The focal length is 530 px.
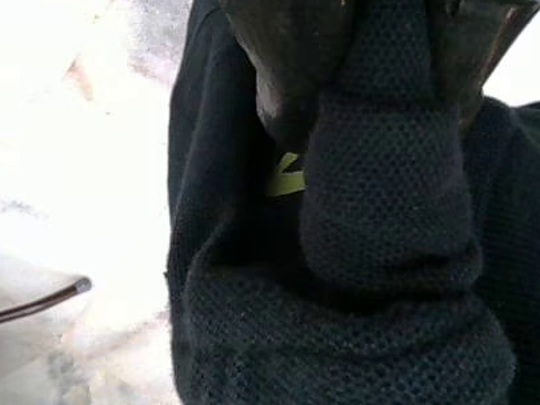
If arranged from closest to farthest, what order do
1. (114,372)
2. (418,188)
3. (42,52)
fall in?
(418,188)
(42,52)
(114,372)

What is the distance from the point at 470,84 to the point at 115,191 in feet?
3.01

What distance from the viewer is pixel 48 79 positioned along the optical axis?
0.83m

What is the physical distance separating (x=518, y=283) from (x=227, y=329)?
0.05 m

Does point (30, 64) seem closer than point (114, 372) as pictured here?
Yes

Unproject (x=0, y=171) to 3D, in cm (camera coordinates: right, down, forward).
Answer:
(-43.9, -5.2, 90.8)

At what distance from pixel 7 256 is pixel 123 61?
17.24 inches

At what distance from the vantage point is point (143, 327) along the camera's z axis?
109.8cm

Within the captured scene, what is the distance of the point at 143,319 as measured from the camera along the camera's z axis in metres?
1.09

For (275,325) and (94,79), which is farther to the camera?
(94,79)

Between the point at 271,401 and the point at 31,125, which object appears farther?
the point at 31,125

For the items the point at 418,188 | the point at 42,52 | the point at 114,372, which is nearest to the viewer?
the point at 418,188

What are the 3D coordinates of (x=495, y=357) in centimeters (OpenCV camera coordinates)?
(2.7, 1.8, 6.1)

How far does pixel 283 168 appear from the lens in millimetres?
96

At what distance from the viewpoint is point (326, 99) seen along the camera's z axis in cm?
6.1

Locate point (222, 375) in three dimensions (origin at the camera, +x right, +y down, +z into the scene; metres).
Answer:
(-0.006, 0.021, 0.066)

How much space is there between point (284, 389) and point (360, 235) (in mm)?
20

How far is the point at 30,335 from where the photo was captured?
3.648ft

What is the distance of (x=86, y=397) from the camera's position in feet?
3.98

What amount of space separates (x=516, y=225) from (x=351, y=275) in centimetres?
4.2

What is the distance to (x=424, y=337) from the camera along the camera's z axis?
5.8 centimetres

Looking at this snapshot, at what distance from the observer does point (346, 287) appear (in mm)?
63

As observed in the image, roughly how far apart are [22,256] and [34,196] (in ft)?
0.44
